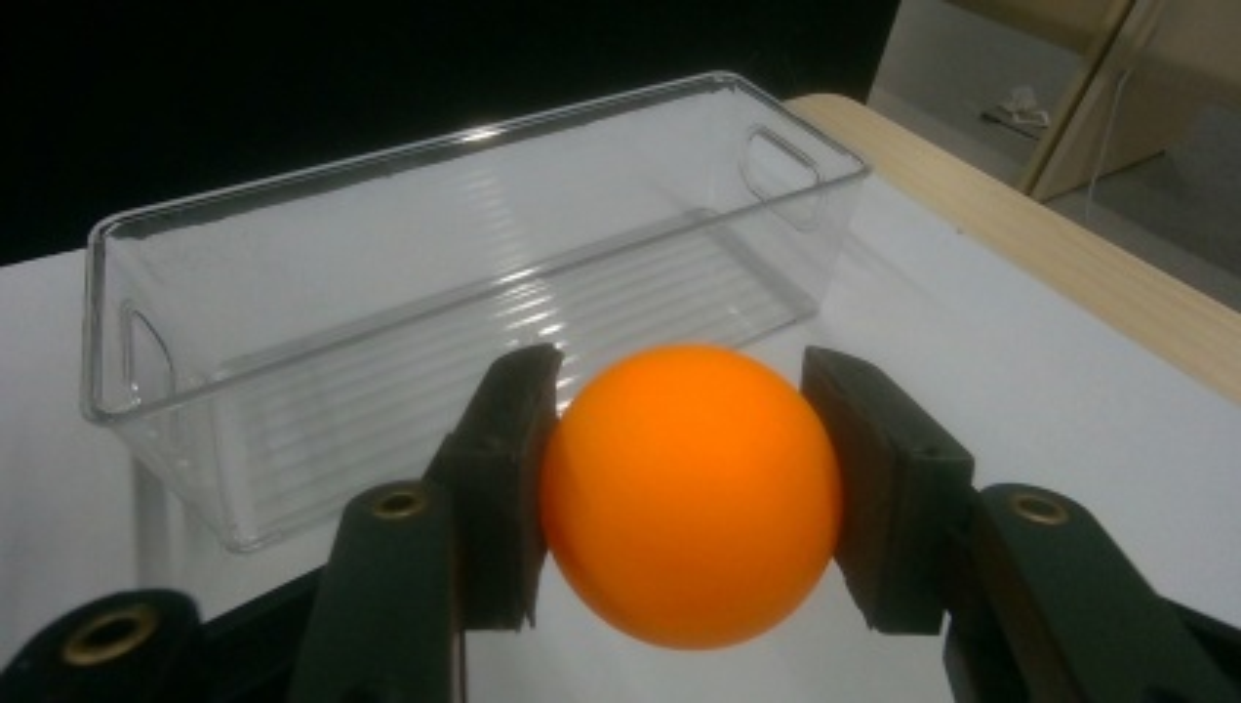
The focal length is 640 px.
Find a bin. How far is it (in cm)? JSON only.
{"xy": [440, 309], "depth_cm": 18.3}
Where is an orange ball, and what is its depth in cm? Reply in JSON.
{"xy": [689, 490], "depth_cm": 6.2}
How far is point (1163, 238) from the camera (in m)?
1.425
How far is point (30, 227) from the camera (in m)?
0.883
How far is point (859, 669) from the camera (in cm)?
18.5
